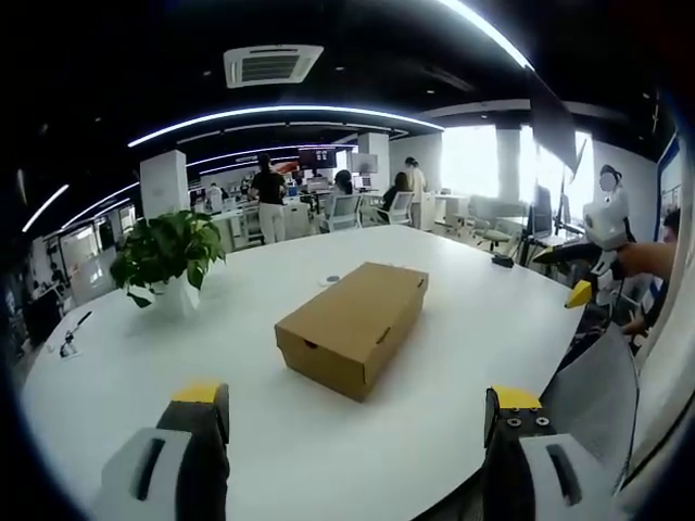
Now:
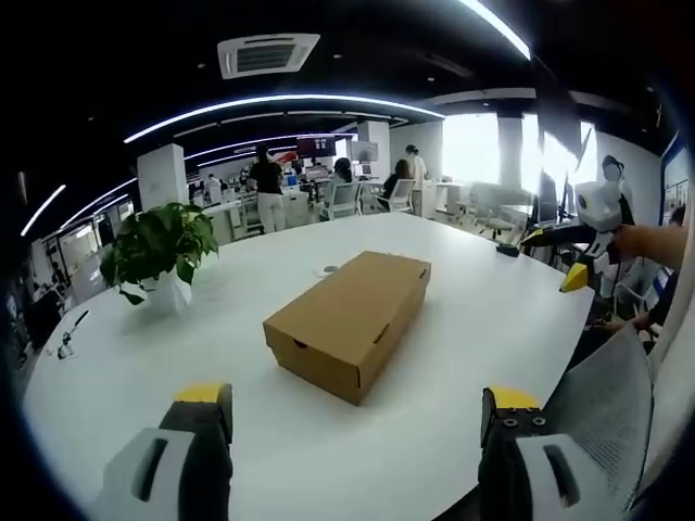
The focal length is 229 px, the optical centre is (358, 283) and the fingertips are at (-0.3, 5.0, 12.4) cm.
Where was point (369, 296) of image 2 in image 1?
[372, 303]
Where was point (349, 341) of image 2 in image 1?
[354, 341]
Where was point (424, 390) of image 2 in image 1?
[423, 389]
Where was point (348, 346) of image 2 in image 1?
[354, 345]
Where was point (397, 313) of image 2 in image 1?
[398, 317]
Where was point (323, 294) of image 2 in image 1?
[328, 301]
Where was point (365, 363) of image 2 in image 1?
[370, 361]
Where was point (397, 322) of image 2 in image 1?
[398, 326]
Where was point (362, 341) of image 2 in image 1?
[366, 341]
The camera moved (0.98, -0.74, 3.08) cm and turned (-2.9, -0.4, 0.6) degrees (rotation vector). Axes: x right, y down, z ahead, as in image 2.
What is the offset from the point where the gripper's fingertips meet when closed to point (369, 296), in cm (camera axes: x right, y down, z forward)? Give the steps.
Same point in image 1: (372, 303)
Lens distortion: small
With the camera's turn undone = (372, 303) rotated by (2.9, 0.4, -0.6) degrees = (374, 291)
Shift in x = 374 - 369 = 5 px, too small to triangulate
Depth: about 35.0 cm
Right of the camera = (x - centre x) * depth / focal length = (369 - 358) * 35.0 / 229 = 1.7 cm
Down from the camera = (y - centre y) * depth / focal length = (296 - 283) * 35.0 / 229 = 2.0 cm
From the fingertips = (right, down, depth) - fingertips = (1.7, 2.0, 35.0) - (-0.3, 5.0, 12.4) = (2.0, -3.0, 22.6) cm
Between the fingers? no
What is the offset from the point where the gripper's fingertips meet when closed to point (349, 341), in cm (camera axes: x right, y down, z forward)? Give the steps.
Same point in image 1: (354, 341)
Lens distortion: small
With the camera's turn undone = (354, 341) rotated by (2.9, 0.4, -0.6) degrees = (356, 329)
Shift in y = 329 - 341 = -12 px
Pixels from centre = 329 - 283 = 46 px
Depth = (focal length * move down - pixels from centre * move ahead) / shift = (229 * (-0.74) - 46 * 3.08) / (-12) = (-169.46 - 141.68) / (-12) = -311.14 / (-12) = 25.9 cm
Right of the camera: about -1.1 cm
Down from the camera: about 6.7 cm
From the fingertips = (right, down, depth) - fingertips = (-1.1, 6.7, 25.9) - (-0.3, 5.0, 12.4) = (-0.8, 1.7, 13.5) cm
Between the fingers? no
